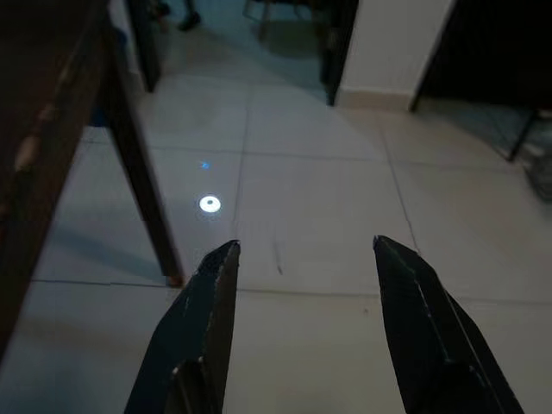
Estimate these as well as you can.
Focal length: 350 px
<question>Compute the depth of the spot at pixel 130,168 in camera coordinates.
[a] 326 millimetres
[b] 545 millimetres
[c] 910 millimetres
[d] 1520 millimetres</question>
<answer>b</answer>
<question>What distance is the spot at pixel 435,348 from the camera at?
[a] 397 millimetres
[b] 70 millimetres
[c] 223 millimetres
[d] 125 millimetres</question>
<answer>b</answer>
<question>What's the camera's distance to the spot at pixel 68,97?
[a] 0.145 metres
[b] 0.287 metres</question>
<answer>b</answer>
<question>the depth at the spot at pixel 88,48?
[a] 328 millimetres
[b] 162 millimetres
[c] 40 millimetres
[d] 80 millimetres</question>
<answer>a</answer>
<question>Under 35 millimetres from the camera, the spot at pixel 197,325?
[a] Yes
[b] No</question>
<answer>b</answer>
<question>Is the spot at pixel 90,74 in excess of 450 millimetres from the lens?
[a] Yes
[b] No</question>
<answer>b</answer>
